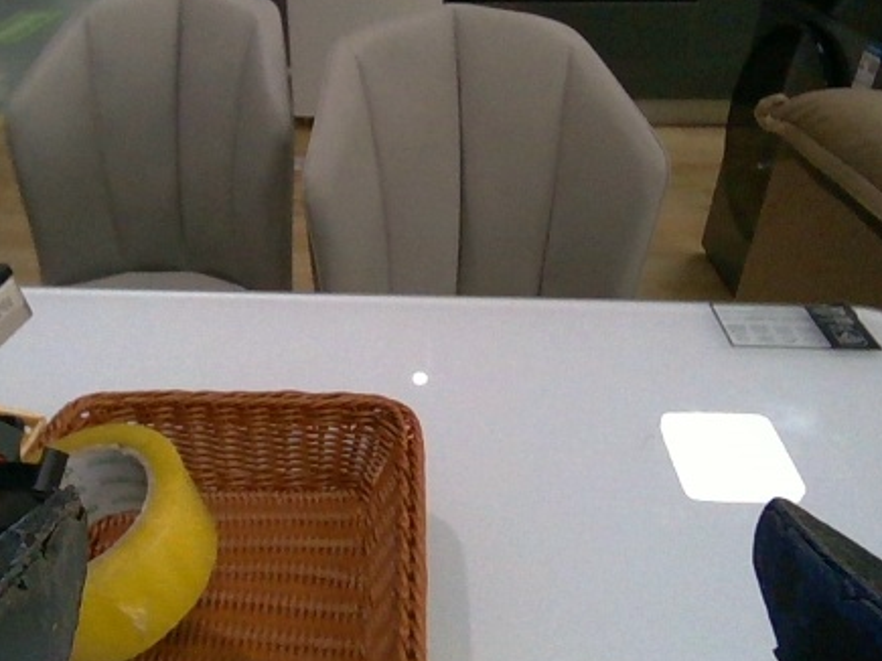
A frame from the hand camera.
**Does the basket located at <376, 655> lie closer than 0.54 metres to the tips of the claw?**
yep

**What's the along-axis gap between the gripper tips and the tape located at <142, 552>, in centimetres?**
19.3 centimetres

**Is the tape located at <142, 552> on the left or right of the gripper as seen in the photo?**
left

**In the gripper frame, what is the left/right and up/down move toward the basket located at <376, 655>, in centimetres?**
right by 0.2 centimetres and down by 28.8 centimetres

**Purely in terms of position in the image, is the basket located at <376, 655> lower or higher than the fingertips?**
lower

